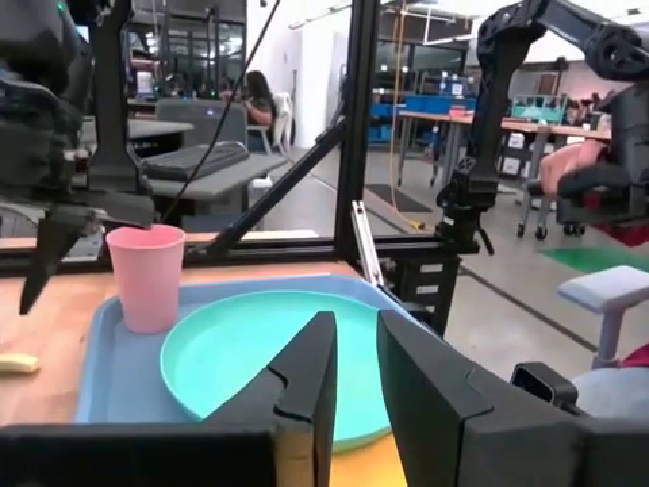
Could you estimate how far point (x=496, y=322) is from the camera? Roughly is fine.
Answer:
Approximately 8 ft.
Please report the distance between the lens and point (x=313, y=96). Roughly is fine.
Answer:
Approximately 18 ft.
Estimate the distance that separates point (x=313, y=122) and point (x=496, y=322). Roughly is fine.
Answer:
Approximately 13 ft.
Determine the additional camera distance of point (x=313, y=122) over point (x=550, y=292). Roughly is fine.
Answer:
Approximately 9 ft.
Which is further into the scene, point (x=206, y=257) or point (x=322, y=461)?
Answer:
Point (x=206, y=257).
